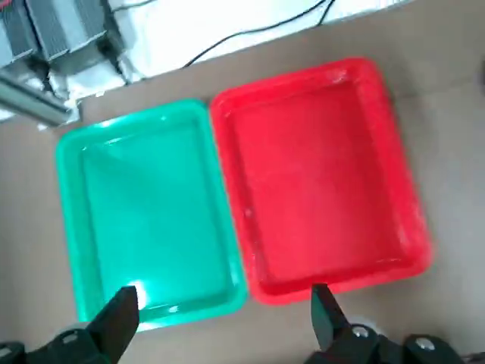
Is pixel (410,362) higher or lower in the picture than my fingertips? lower
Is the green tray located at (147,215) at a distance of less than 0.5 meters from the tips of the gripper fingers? yes
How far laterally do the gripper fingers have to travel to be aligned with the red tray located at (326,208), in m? 0.135 to the right
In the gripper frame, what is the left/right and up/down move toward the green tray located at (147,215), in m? 0.150 to the left, then 0.036 down
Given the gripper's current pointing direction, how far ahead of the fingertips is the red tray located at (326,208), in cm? 29.8
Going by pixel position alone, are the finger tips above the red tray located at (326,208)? no
